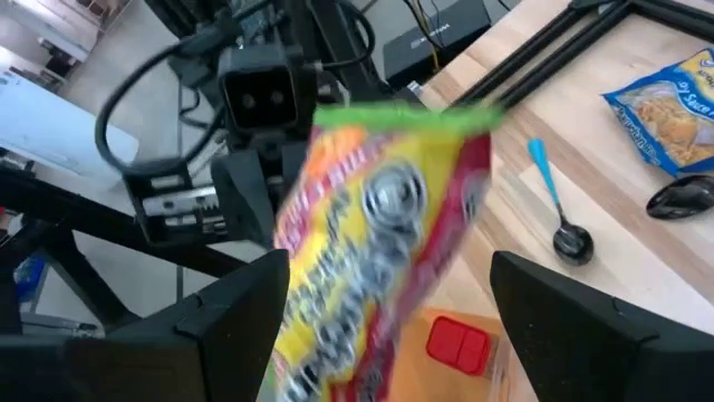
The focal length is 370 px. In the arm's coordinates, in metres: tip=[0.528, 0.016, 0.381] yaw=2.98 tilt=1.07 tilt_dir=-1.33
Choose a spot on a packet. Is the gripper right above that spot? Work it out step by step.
Packet: pixel (386, 223)
Where the gripper would land: (411, 277)
Offset right in the image: about -0.001 m
Offset up in the image: about 0.015 m
Image right, in the arm's axes = (cos(yaw), sin(yaw)) = (cos(2.98), sin(2.98)) = (-0.987, 0.161)
Image up, in the arm's axes = (-sin(yaw), cos(yaw)) = (-0.161, -0.987)
Move = offset right * image right + offset up * image up = -0.001 * (-0.987, 0.161) + 0.015 * (-0.161, -0.987) = (-0.001, -0.015) m
New position = tip + move = (0.528, 0.016) + (-0.001, -0.015) = (0.527, 0.001) m
Distance to move = sqrt((-0.001)^2 + (-0.015)^2) = 0.015 m
Lined up (within 0.02 m)? 0.015 < 0.02, so yes
